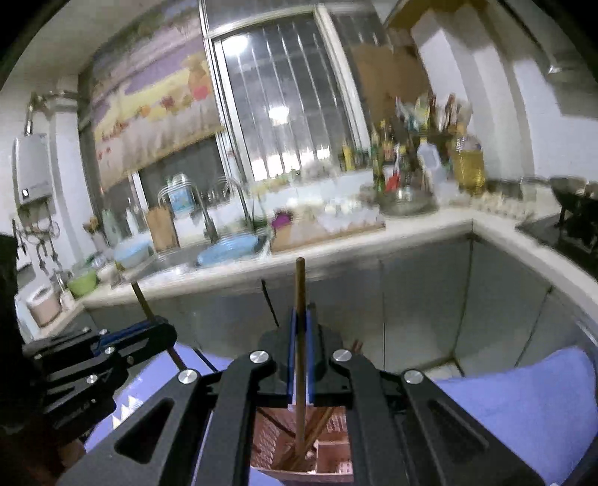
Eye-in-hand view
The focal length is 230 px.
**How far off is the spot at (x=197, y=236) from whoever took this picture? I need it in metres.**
about 1.208 meters

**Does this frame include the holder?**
yes

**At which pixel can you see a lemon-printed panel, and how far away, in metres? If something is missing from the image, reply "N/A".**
N/A

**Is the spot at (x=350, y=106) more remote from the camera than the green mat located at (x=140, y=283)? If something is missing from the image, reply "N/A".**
N/A

